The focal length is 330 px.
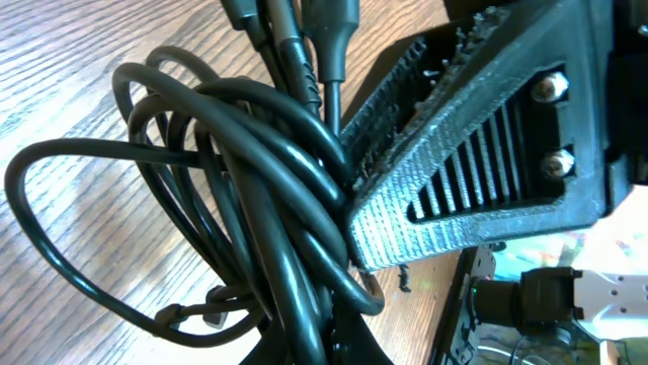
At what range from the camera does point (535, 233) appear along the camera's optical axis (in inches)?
3.44

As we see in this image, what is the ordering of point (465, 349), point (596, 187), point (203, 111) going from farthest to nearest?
point (465, 349), point (596, 187), point (203, 111)

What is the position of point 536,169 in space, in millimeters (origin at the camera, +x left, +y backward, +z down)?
(-57, -88, -4)

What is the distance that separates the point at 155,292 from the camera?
23.5 cm

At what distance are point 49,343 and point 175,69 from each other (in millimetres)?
205

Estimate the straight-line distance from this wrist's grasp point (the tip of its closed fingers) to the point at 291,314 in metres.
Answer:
0.037

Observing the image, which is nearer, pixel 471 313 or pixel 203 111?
pixel 203 111

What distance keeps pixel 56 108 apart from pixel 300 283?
236mm

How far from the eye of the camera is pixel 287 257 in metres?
0.062

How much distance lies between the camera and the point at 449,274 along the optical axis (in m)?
0.501

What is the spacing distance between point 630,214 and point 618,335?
2.427 feet

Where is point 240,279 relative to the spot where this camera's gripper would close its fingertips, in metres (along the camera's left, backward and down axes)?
(0.029, -0.023, 0.001)

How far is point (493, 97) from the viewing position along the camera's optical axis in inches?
3.00

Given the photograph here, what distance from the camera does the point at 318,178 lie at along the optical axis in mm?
70

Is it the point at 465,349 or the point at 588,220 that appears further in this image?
the point at 465,349

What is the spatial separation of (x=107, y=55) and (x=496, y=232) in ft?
0.896

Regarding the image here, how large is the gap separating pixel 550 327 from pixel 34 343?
47.0 centimetres

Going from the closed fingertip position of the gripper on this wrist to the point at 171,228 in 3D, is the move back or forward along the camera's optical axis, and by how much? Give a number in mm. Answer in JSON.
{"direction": "forward", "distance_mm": 152}

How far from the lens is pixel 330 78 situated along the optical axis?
3.38 inches

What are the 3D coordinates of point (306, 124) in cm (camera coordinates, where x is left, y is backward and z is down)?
(0.4, -7.1, -1.3)

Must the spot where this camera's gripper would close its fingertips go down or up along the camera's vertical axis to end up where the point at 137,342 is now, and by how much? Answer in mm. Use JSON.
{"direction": "down", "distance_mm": 75}

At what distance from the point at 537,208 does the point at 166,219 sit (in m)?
0.238

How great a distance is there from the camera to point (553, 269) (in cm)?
40.2

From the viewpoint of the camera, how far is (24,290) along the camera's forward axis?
0.190 m

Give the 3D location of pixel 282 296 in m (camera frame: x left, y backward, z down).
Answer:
(0.008, -0.060, 0.021)

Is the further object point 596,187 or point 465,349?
point 465,349

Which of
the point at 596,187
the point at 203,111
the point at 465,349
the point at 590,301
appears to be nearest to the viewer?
the point at 203,111
